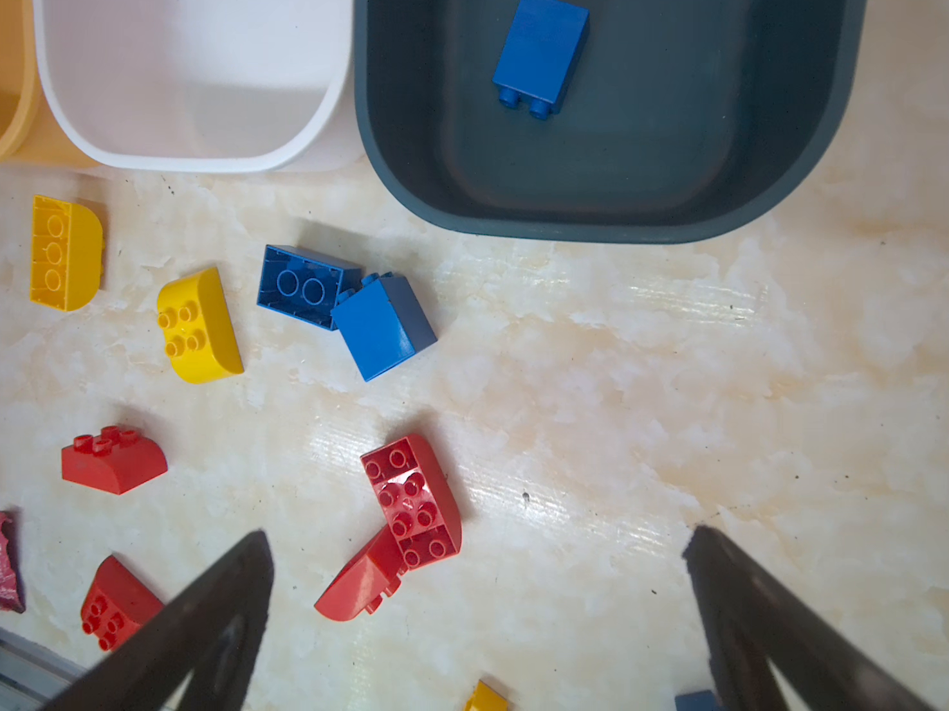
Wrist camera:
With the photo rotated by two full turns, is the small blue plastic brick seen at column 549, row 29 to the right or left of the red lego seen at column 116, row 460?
right

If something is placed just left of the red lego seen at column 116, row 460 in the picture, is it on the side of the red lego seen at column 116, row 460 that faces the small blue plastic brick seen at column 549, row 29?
no

